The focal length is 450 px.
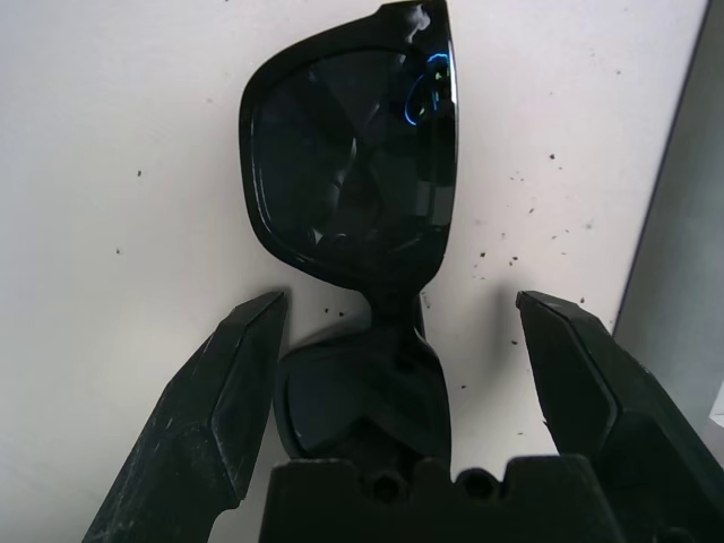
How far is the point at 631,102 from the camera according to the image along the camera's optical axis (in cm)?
12.7

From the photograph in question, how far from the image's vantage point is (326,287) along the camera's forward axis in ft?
0.425

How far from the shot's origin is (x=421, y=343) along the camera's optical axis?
129 millimetres

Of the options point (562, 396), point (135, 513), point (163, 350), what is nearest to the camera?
point (135, 513)

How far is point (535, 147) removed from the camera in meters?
0.127

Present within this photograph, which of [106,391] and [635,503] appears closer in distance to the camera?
[635,503]

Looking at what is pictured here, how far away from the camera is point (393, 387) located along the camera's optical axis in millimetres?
128

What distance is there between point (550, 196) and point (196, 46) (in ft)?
0.340

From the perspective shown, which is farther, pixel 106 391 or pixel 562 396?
pixel 106 391

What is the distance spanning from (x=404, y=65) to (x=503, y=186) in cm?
4.7

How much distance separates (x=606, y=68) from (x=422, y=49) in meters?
0.058

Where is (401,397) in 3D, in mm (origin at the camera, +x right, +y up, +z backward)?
(14, -37, -128)

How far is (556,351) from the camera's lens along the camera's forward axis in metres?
0.101

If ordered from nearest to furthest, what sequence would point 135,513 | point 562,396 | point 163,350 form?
point 135,513
point 562,396
point 163,350

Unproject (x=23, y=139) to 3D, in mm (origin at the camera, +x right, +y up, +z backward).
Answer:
(-75, 29, -102)

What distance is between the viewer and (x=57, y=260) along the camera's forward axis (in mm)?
112

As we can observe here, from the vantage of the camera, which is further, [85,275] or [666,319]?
[666,319]

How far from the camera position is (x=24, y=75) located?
0.098m

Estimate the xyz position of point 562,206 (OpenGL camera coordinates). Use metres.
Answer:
(0.063, 0.019, -0.135)

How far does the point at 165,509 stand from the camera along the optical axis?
0.067 meters

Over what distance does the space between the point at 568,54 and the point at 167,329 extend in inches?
5.21

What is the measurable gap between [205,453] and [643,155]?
14.3 cm

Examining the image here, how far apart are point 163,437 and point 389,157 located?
0.078m
